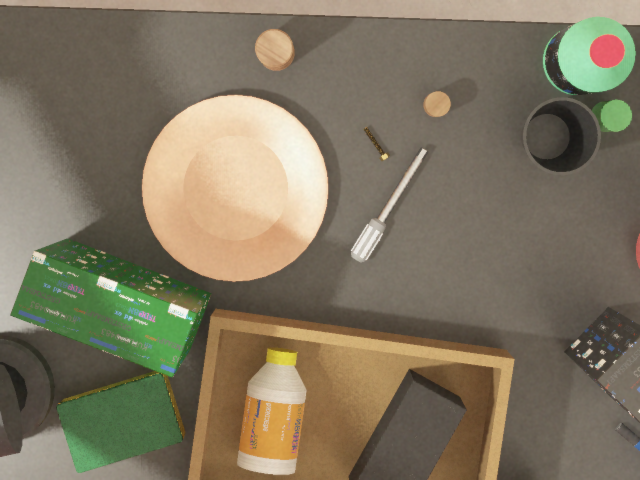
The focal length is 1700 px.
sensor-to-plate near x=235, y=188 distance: 172 cm.
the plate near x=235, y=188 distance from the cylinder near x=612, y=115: 38 cm.
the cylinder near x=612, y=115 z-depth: 166 cm.
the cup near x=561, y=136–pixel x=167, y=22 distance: 42 cm.
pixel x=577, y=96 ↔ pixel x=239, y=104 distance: 34 cm.
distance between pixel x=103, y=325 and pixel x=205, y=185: 24 cm.
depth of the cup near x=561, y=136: 172 cm.
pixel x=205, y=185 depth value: 172 cm.
